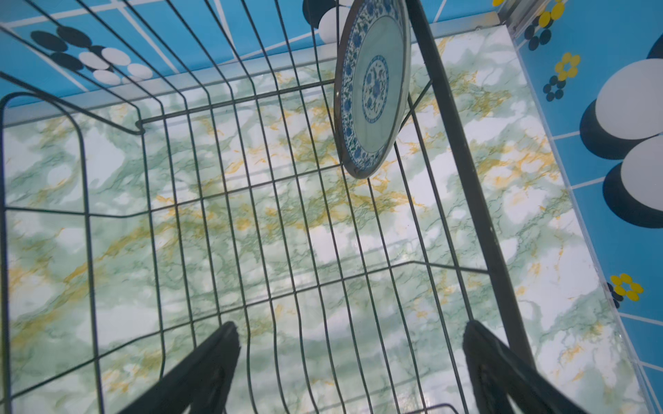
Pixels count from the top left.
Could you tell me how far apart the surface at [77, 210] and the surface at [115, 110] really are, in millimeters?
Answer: 119 millimeters
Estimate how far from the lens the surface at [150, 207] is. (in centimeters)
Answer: 26.8 centimeters
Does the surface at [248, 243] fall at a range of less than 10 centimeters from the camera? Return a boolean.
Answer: False
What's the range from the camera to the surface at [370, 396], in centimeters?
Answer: 24.8 centimeters
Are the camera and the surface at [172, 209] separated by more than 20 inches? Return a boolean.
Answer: False
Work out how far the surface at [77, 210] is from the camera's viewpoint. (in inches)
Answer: 10.4 inches
